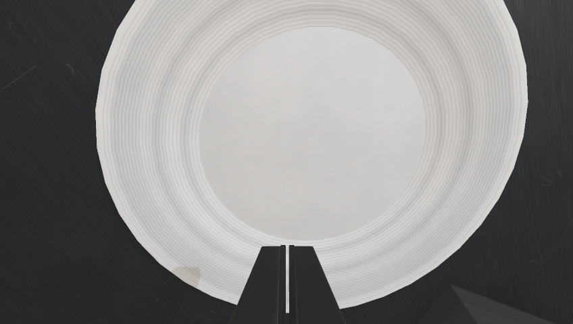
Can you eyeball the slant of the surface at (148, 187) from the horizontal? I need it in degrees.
21

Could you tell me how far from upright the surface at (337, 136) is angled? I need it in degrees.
90

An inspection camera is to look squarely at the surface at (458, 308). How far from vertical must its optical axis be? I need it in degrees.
90

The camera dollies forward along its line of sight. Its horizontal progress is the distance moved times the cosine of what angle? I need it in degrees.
65

